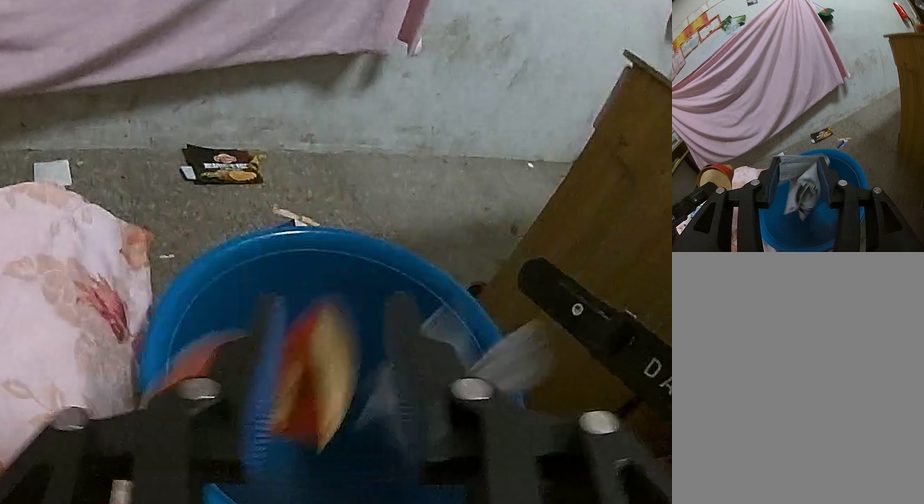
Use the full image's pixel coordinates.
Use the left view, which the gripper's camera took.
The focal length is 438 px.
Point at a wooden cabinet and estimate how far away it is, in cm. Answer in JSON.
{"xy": [662, 214], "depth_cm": 52.8}
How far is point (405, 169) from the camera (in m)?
1.49
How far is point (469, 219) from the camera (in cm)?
138.9
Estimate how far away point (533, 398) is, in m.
0.67
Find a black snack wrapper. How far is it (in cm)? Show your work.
Pixel: (225, 166)
Opposite edges: (183, 163), (260, 171)
Size in pixels = sqrt((260 - 183)**2 + (171 - 163)**2) = 77 px
Real size ~ 21.3 cm
Distance = focal length * real size / size in pixels = 438 * 21.3 / 77 = 121.2 cm
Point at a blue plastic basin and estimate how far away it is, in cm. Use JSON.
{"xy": [251, 278], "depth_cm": 35.1}
